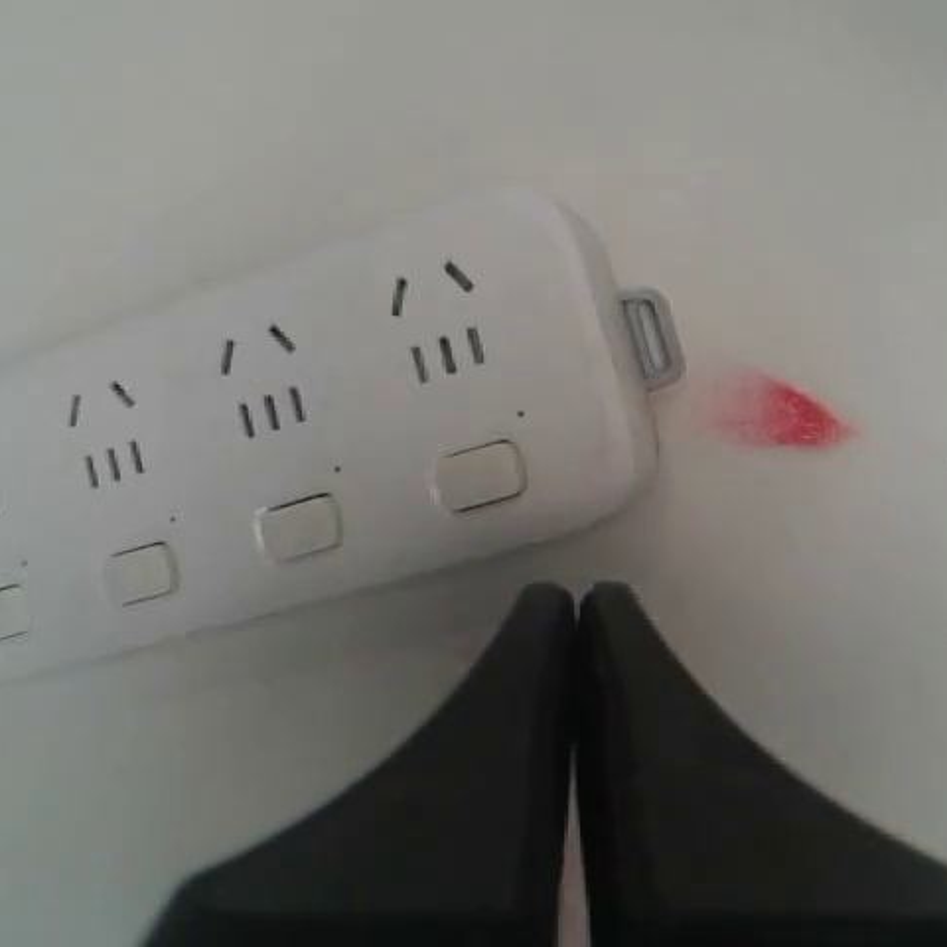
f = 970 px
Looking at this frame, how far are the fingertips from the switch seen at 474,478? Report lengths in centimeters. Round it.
8 cm.
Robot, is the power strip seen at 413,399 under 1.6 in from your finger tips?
No.
